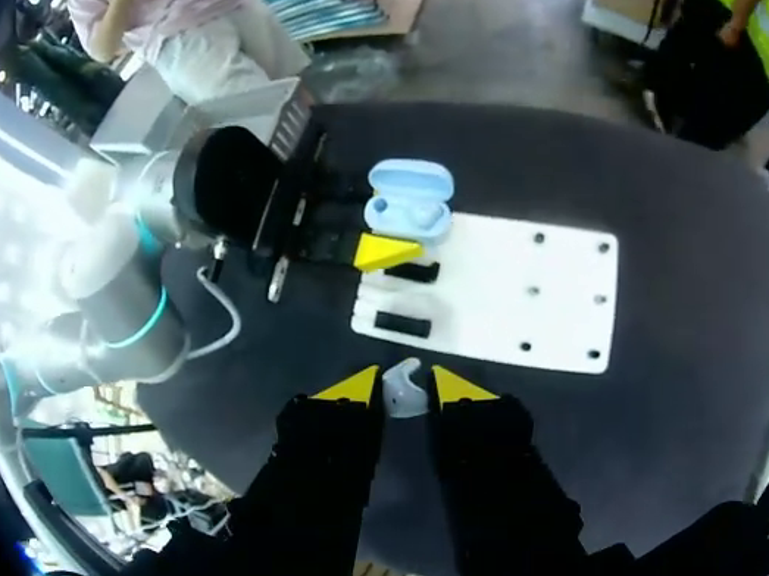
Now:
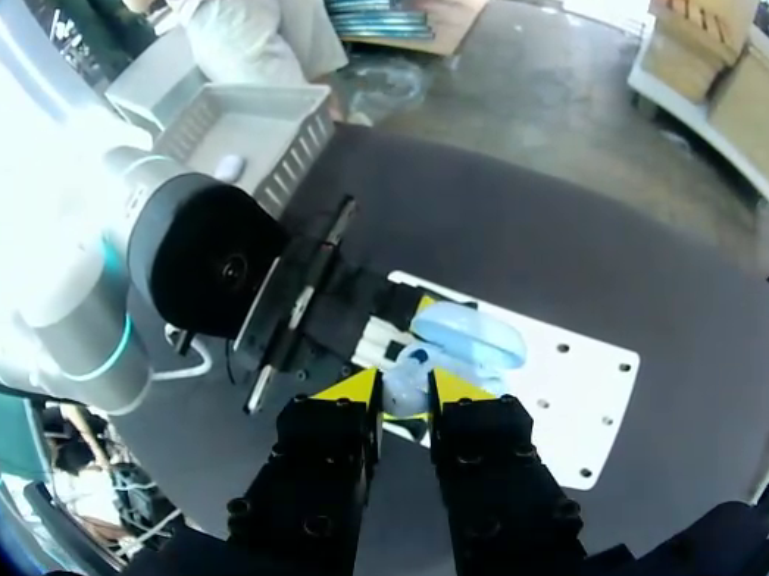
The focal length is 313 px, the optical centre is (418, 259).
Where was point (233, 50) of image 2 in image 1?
[204, 77]
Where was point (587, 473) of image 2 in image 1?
[595, 354]
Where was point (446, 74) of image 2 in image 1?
[409, 50]
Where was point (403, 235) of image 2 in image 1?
hidden
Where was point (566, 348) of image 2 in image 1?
[543, 237]
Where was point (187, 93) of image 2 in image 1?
[172, 119]
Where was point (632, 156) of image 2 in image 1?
[603, 88]
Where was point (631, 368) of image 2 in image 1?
[610, 247]
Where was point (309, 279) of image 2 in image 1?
[304, 185]
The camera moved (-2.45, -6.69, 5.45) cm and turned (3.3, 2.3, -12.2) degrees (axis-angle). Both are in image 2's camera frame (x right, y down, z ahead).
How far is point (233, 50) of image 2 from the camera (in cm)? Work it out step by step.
Same point in image 1: (204, 77)
Lens distortion: too large to triangulate
Depth by eye ≈ 54.5 cm
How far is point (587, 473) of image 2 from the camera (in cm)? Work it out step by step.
Same point in image 1: (595, 354)
Lens distortion: too large to triangulate
Depth by eye ≈ 23.2 cm
